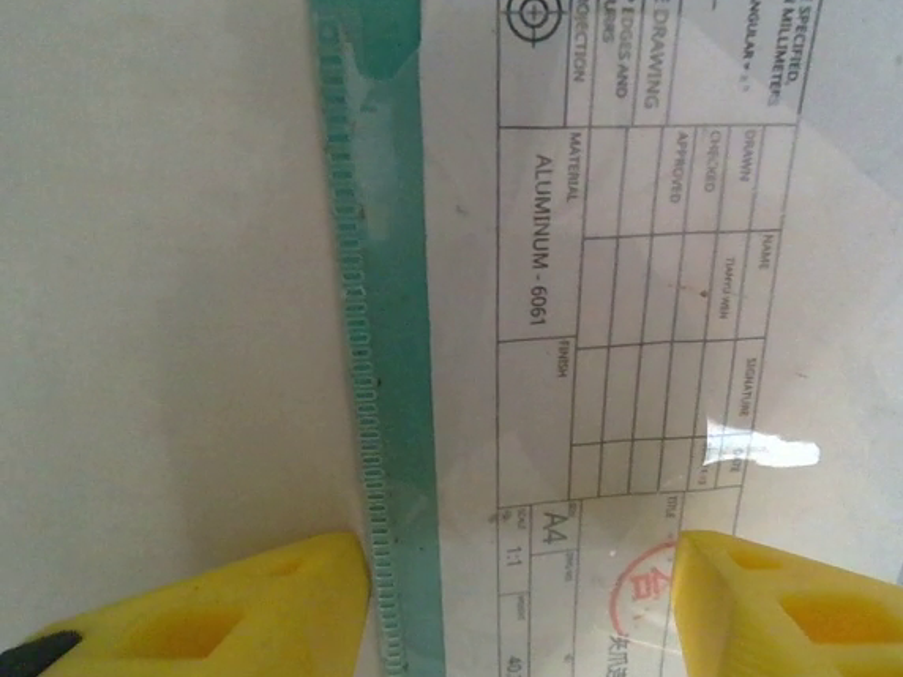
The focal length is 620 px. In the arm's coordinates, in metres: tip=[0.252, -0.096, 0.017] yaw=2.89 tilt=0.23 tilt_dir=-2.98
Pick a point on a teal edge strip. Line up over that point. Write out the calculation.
Teal edge strip: at (387, 270)
Going straight down, the gripper lands at: (512, 549)
Error right in the picture ≈ -0.016 m
Error up in the picture ≈ 0.045 m
Picture right, in the arm's axes = (cos(yaw), sin(yaw)) = (cos(2.89), sin(2.89)) = (-0.969, 0.249)
Picture up, in the arm's axes = (-sin(yaw), cos(yaw)) = (-0.249, -0.969)
Move = error right · picture right + error up · picture up = -0.016 · (-0.969, 0.249) + 0.045 · (-0.249, -0.969) = (0.004, -0.048) m
Target = tip + move = (0.252, -0.096) + (0.004, -0.048) = (0.256, -0.144) m
Distance to move = √(0.004² + (-0.048)²) = 0.048 m
Lined up before moving (within 0.02 m)? 0.048 ≥ 0.02, so no
